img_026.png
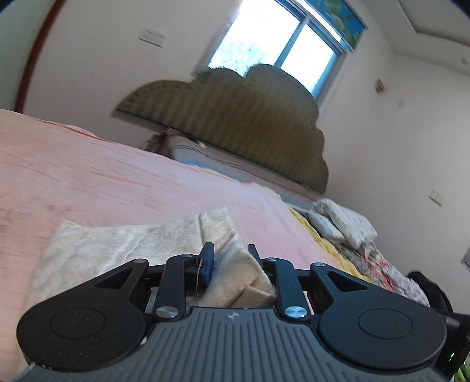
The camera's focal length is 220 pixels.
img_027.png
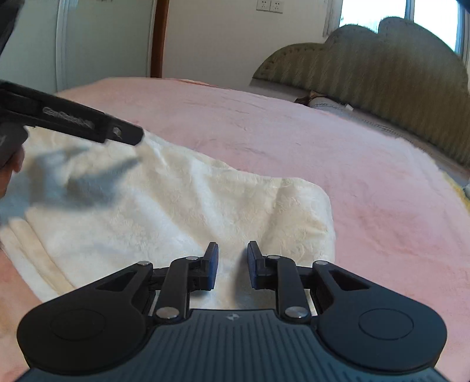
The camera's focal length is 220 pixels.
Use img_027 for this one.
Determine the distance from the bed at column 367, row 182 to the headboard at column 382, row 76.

1.33 m.

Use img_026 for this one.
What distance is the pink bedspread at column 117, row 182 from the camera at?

0.49 m.

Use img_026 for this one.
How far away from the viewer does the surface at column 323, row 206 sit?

1.14 m.

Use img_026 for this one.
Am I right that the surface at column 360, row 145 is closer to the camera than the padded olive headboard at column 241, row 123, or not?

No.

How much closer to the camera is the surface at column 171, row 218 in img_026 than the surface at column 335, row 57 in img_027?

0.59 m.

